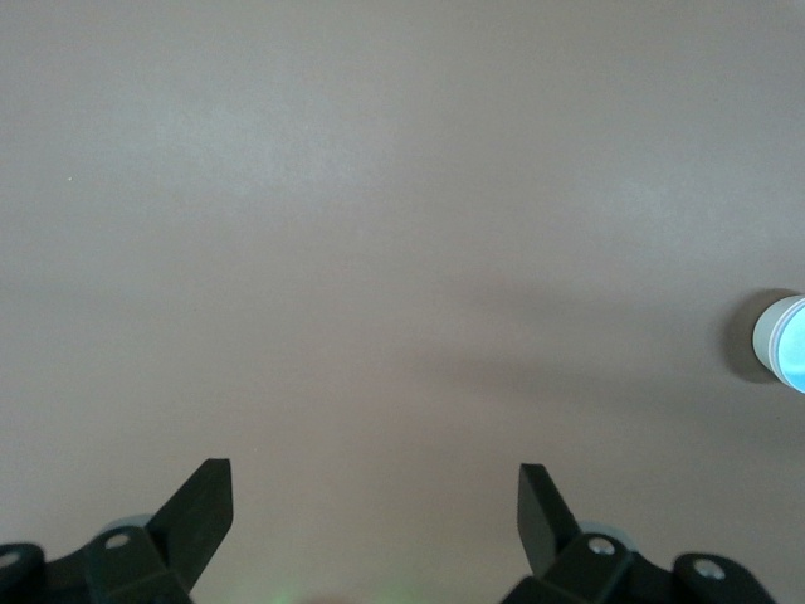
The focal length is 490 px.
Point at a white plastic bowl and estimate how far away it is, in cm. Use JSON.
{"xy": [777, 340], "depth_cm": 54.6}
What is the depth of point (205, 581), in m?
0.680
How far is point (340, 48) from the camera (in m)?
0.546
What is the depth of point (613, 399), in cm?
62.0
